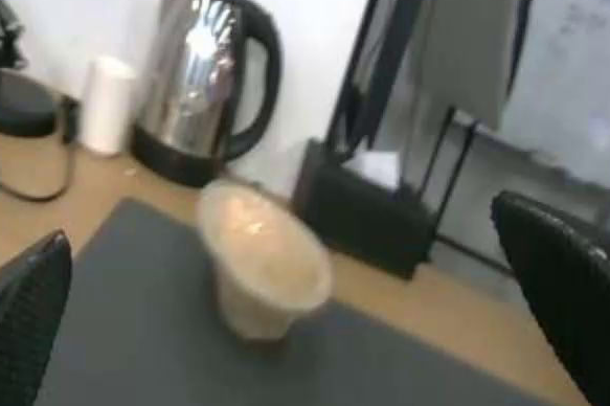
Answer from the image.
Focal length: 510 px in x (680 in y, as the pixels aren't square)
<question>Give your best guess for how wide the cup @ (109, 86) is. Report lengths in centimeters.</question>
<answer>Around 6.7 cm across.</answer>
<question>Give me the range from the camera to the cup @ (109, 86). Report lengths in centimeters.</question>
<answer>I'd estimate 69.7 cm.</answer>
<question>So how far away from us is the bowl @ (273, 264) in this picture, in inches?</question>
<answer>Somewhere near 23.0 in.</answer>
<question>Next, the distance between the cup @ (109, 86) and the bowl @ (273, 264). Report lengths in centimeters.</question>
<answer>Roughly 29.7 cm in a straight line.</answer>
